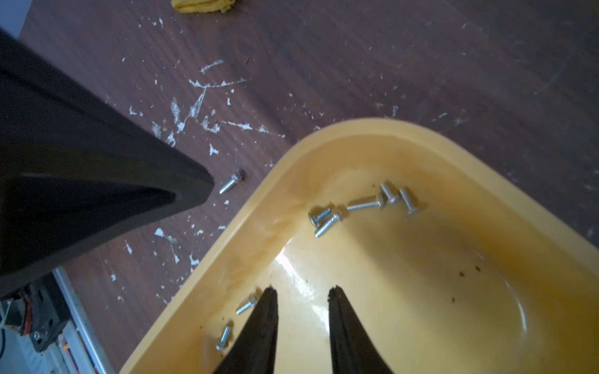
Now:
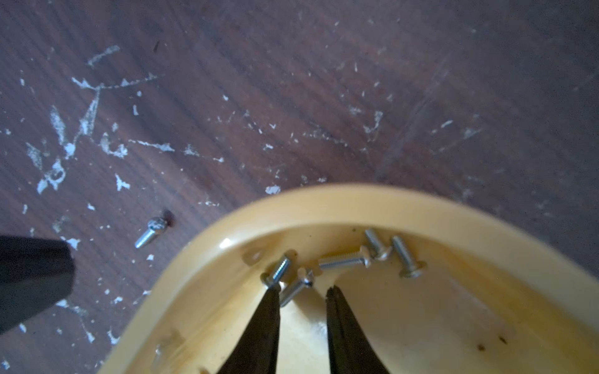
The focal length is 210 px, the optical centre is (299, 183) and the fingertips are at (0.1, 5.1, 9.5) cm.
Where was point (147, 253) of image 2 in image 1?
[225, 199]
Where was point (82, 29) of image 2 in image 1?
[200, 49]
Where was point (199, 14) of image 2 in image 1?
[278, 40]
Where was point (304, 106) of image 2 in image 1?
[344, 101]
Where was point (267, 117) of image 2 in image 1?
[317, 108]
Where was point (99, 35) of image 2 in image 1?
[211, 53]
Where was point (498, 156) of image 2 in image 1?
[479, 138]
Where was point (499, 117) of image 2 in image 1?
[480, 111]
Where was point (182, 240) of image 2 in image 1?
[250, 191]
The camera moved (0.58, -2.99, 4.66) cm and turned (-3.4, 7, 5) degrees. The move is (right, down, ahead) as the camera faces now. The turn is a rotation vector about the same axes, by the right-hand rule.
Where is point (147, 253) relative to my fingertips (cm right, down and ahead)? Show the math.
In image 1: (225, 199)
Lens distortion: small
With the camera's turn undone = (225, 199) rotated by (3.4, -7, -5) degrees = (196, 195)
Disparity in y = 195 - 253 = -58 px
Pixels from centre = 195 - 183 = 12 px
Depth = (focal length * move down - pixels from centre * move ahead) / disparity = (210 * (-2.99) - 12 * 4.66) / (-58) = (-627.9 - 55.92) / (-58) = -683.82 / (-58) = 11.8 cm
Right of the camera ~ -8.5 cm
Down from the camera ~ 3.7 cm
Offset = (right, down, depth) - fingertips = (-8.5, 3.7, 11.8) - (0.1, 5.1, 9.5) = (-8.6, -1.4, 2.3) cm
Would the fingertips close on that exact spot? no
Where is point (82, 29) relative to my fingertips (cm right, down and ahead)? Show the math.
In image 1: (200, 49)
Lens distortion: small
With the camera's turn undone = (200, 49) rotated by (3.4, -7, -5) degrees = (148, 31)
Disparity in x = 148 - 82 = 66 px
Pixels from centre = 148 - 299 = -151 px
Depth = (focal length * move right - pixels from centre * move ahead) / disparity = (210 * 0.58 - (-151) * 4.66) / 66 = (121.8 - (-703.66)) / 66 = 825.46 / 66 = 12.5 cm
Right of the camera ~ -12.9 cm
Down from the camera ~ -8.6 cm
Offset = (right, down, depth) - fingertips = (-12.9, -8.6, 12.5) - (0.1, 5.1, 9.5) = (-13.0, -13.7, 3.0) cm
Would the fingertips close on that exact spot? no
